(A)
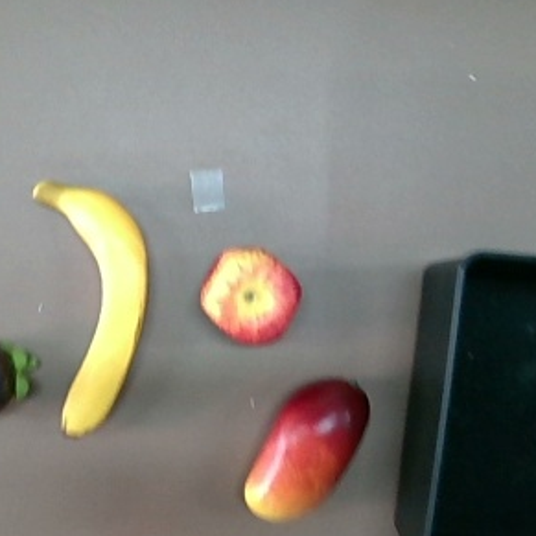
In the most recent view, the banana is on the left.
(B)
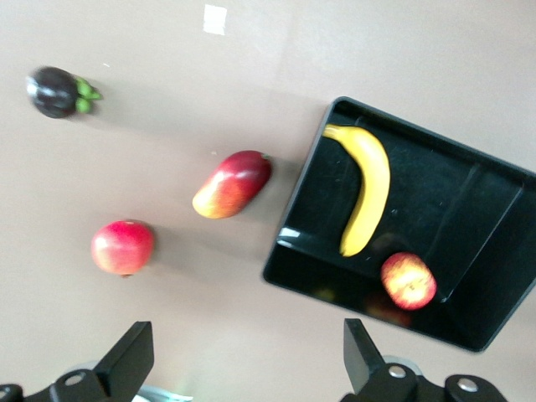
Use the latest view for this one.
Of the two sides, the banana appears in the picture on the right.
